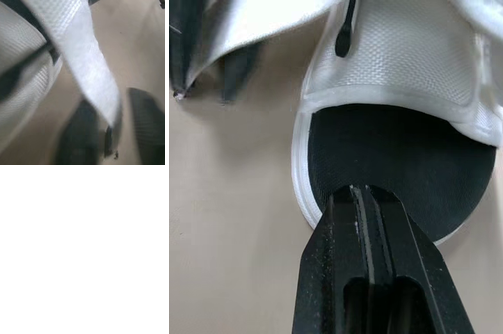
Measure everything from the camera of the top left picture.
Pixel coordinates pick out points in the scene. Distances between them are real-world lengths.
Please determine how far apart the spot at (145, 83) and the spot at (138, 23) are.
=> My estimate is 9.2 cm.
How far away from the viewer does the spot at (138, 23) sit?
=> 20.3 cm or so.
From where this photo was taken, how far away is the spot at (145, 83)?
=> Roughly 15.1 cm from the viewpoint.
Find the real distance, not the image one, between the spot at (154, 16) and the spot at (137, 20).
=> I'd say 4.3 cm.
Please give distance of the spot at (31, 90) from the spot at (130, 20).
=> Roughly 16.8 cm.
